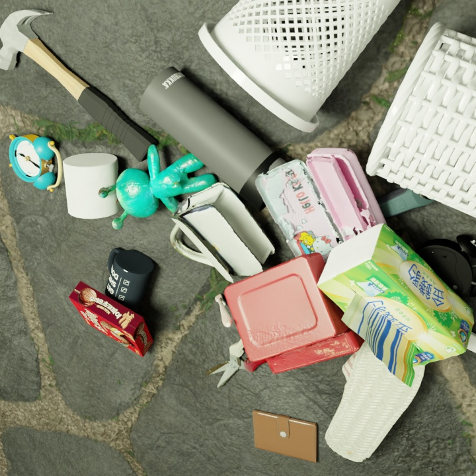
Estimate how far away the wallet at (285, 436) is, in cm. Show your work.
Edge pixels: (253, 426), (317, 443)
Physical size ~ 12.2 cm
Size in pixels = sqrt((317 - 253)**2 + (443 - 426)**2) = 66 px
Focal length ~ 610 px
Depth = focal length * physical size / size in pixels = 610 * 12.2 / 66 = 112.8 cm
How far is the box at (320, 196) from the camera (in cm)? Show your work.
Edge pixels: (275, 223), (365, 176)
Physical size ~ 14.4 cm
Size in pixels = sqrt((365 - 275)**2 + (223 - 176)**2) = 102 px
Depth = focal length * physical size / size in pixels = 610 * 14.4 / 102 = 86.1 cm
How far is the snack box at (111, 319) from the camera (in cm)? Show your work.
Edge pixels: (70, 293), (152, 344)
Physical size ~ 17.6 cm
Size in pixels = sqrt((152 - 70)**2 + (344 - 293)**2) = 97 px
Depth = focal length * physical size / size in pixels = 610 * 17.6 / 97 = 110.7 cm
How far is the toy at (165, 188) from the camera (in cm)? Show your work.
Edge pixels: (111, 225), (200, 161)
Physical size ~ 17.9 cm
Size in pixels = sqrt((200 - 111)**2 + (225 - 161)**2) = 110 px
Depth = focal length * physical size / size in pixels = 610 * 17.9 / 110 = 99.3 cm
